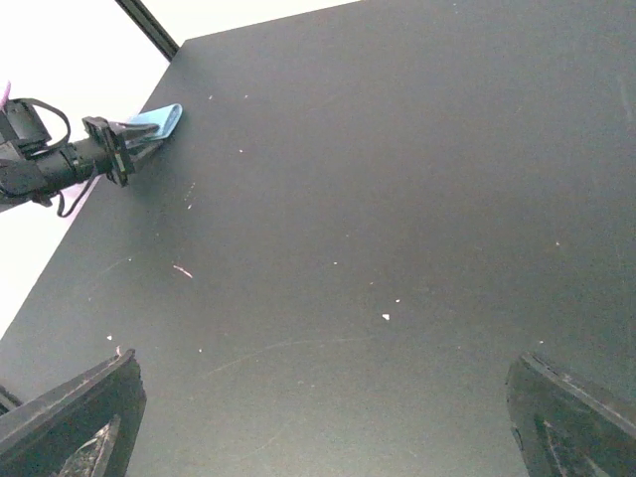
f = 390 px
Question: In the actual world, the spot at pixel (171, 31) is how far from the spot at pixel (467, 394) in cm?
Answer: Approximately 88.6 cm.

Question: the depth at the spot at pixel (158, 107) in cm?
Answer: Approximately 73.3 cm.

Question: Please tell me the depth of the spot at pixel (499, 118) as seen from the camera. In cm, please.
Answer: Approximately 39.4 cm.

Question: the spot at pixel (171, 31) vs the spot at pixel (467, 394), which is further away
Answer: The spot at pixel (171, 31).

Question: Checking: how far is the spot at pixel (232, 383) from my camera right now in cm?
Answer: Approximately 39.0 cm.

Question: Please tell me the depth of the spot at pixel (99, 350) as seen from the camera. In cm, please.
Answer: Approximately 49.8 cm.

